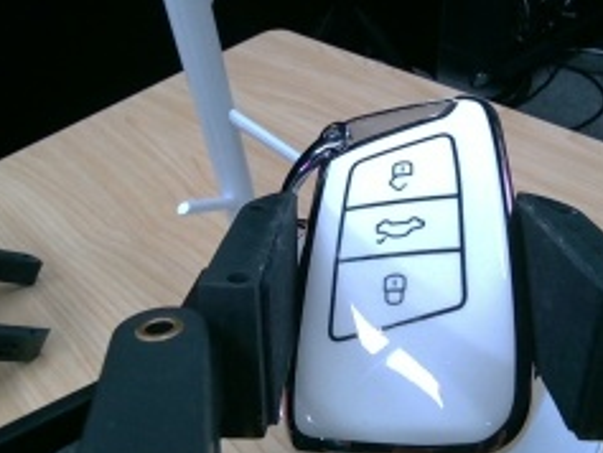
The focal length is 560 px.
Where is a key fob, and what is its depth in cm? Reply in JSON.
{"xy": [408, 388], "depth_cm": 8.9}
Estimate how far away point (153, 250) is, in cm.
41.2
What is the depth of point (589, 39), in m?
1.821
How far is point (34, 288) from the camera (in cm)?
39.3
